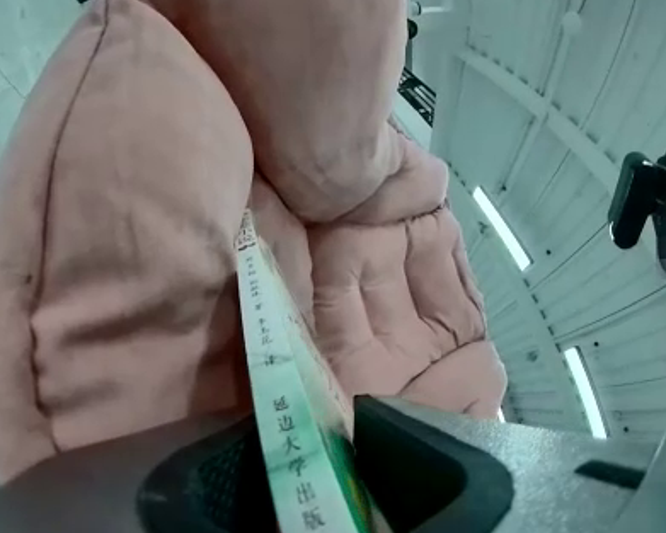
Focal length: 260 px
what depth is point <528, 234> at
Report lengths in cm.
282.6 centimeters.

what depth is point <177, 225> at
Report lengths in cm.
8.4 centimeters.

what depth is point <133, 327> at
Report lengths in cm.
7.1 centimeters.

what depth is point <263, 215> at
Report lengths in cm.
23.0 centimeters.

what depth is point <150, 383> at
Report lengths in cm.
7.2 centimeters.

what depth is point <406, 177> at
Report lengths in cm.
49.3 centimeters.

